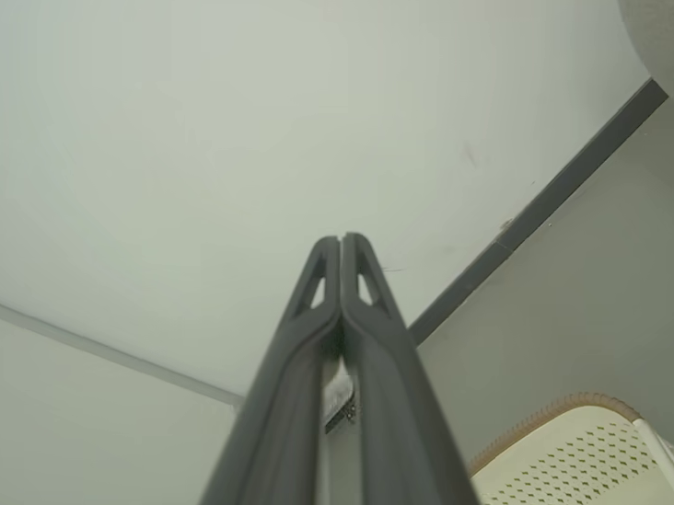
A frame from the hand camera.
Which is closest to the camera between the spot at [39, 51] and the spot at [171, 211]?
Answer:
The spot at [39, 51].
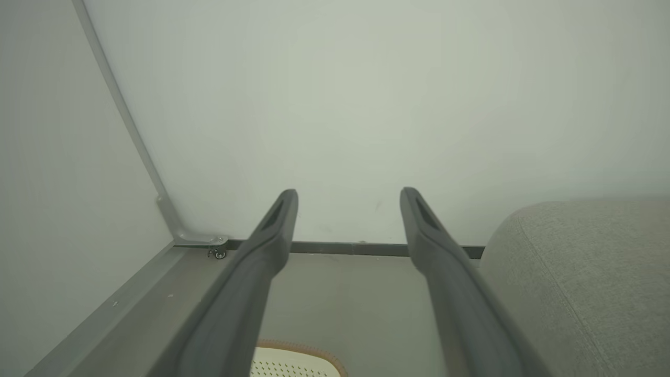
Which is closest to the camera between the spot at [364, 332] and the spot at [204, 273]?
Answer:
The spot at [364, 332].
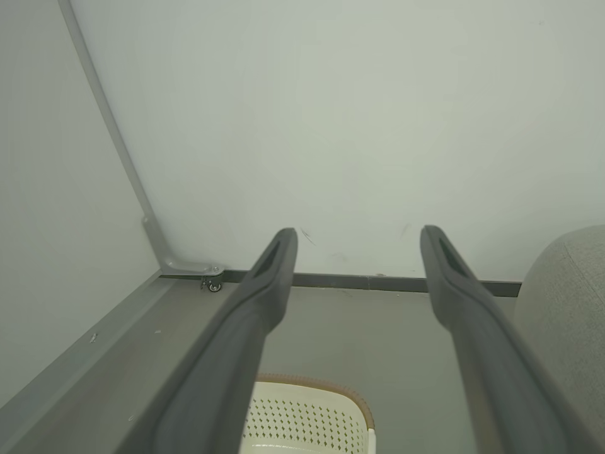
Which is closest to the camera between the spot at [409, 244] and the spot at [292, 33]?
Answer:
The spot at [292, 33].
